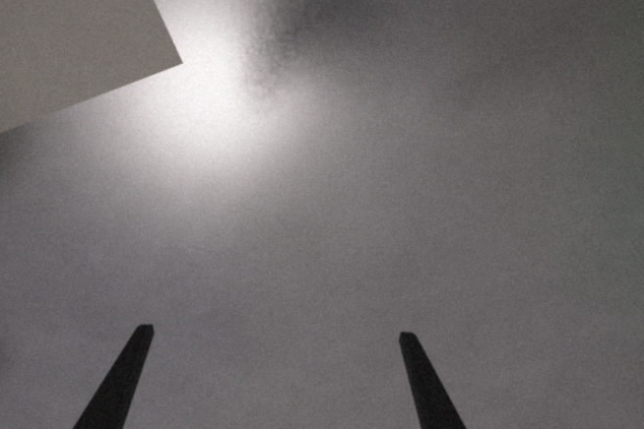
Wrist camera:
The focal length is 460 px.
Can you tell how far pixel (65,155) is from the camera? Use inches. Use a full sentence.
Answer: The estimated depth of pixel (65,155) from the camera is 8.9 inches.
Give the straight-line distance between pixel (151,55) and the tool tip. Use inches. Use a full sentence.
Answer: From the end effector fingertips to pixel (151,55) it is 5.3 inches.
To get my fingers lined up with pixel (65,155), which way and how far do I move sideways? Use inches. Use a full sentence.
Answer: With respect to the gripper tips, the lateral displacement of pixel (65,155) is 4.2 inches to the left.
